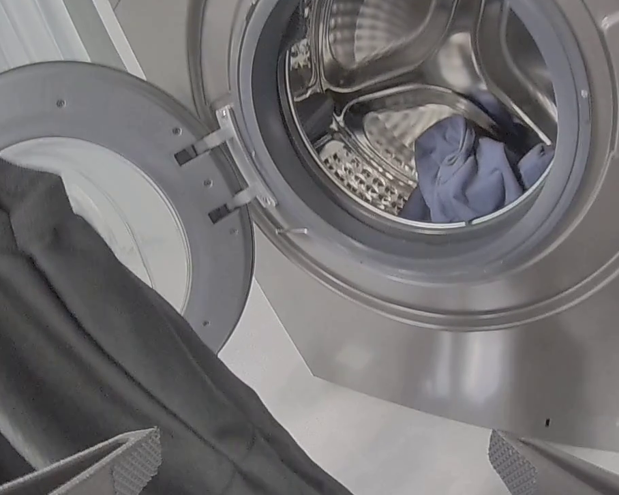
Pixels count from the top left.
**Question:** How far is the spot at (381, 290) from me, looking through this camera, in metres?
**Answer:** 0.412

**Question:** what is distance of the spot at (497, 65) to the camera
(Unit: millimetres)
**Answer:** 422

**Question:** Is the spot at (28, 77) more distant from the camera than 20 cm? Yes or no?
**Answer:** Yes.

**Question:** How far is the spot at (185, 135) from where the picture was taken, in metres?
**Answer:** 0.363

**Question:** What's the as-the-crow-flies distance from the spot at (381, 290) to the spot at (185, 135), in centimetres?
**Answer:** 28.2

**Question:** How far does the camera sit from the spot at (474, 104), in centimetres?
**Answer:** 47.3

